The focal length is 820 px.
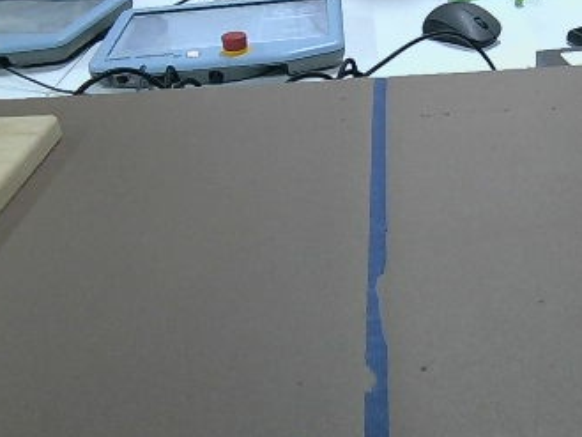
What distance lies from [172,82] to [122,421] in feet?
1.932

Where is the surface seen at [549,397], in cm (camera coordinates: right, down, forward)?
(10.8, 7.5, 33.6)

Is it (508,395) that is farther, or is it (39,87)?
(39,87)

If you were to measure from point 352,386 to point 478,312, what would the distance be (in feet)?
0.249

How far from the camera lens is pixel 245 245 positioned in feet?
1.523

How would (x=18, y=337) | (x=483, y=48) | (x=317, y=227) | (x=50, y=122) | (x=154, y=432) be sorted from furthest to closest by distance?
(x=483, y=48) > (x=50, y=122) > (x=317, y=227) > (x=18, y=337) > (x=154, y=432)

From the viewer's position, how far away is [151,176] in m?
0.548

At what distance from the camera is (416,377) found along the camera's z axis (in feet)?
1.168

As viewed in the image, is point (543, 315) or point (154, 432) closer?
point (154, 432)

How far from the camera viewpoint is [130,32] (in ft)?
3.430

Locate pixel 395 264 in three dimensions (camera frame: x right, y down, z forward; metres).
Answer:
(0.055, 0.024, 0.430)

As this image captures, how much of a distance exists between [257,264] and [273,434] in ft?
0.405

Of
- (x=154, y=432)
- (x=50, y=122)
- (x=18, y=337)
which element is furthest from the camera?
(x=50, y=122)

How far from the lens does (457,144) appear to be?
1.763 feet

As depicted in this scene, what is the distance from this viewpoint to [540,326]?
37.5cm

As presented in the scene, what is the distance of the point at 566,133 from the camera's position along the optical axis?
1.755 feet

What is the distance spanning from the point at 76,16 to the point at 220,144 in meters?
0.630

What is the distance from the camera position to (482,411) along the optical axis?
335 millimetres

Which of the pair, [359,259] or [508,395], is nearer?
[508,395]

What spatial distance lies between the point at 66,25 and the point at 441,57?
0.494 metres

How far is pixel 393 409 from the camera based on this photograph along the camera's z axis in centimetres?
34.3

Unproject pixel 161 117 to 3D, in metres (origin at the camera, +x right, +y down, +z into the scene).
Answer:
(-0.096, -0.076, 0.625)

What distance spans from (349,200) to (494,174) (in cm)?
9.3
